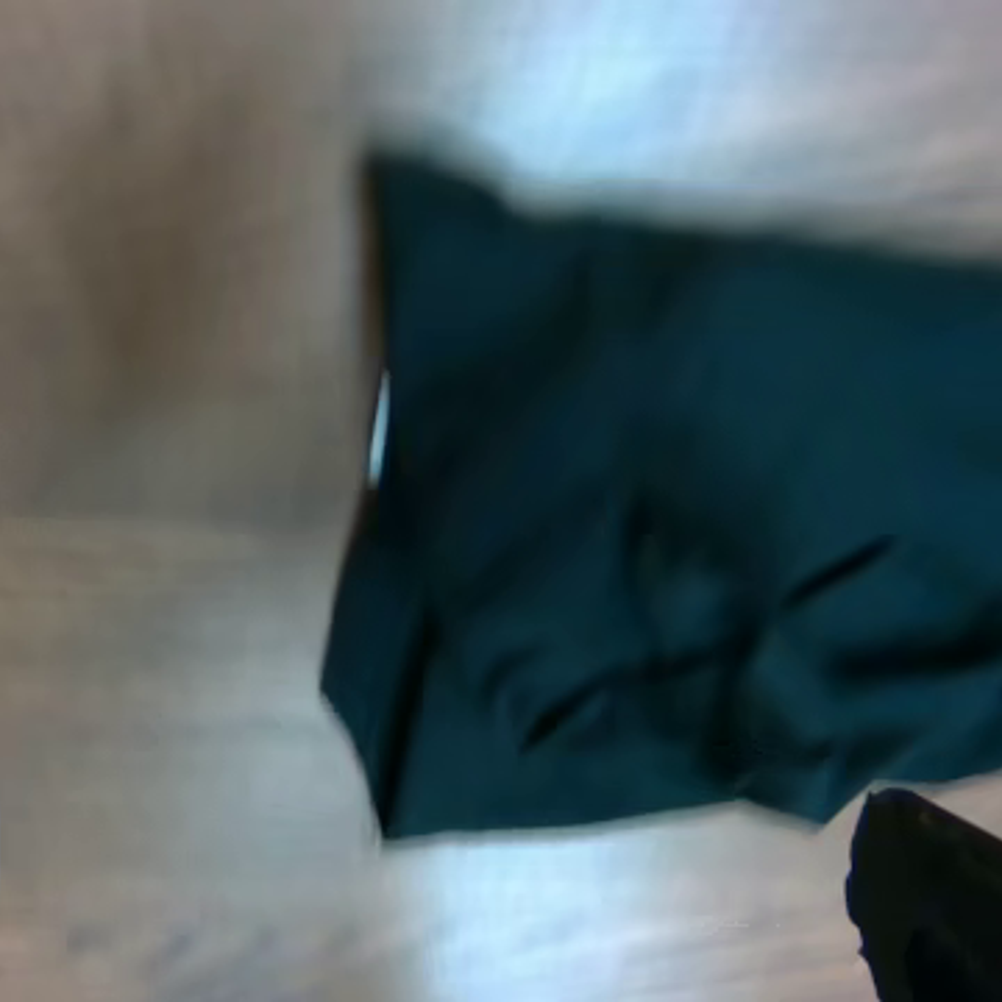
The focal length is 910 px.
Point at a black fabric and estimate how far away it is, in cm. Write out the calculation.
Location: (777, 546)
Endpoints: (818, 246), (818, 816)
Apparent span = 816 - 246 = 570 px
Physical span ≈ 18.0 cm
Depth = focal length * physical span / apparent span = 910 * 18.0 / 570 = 28.7 cm
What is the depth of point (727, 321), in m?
0.258
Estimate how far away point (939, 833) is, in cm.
8.0
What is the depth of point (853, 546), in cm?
28.2
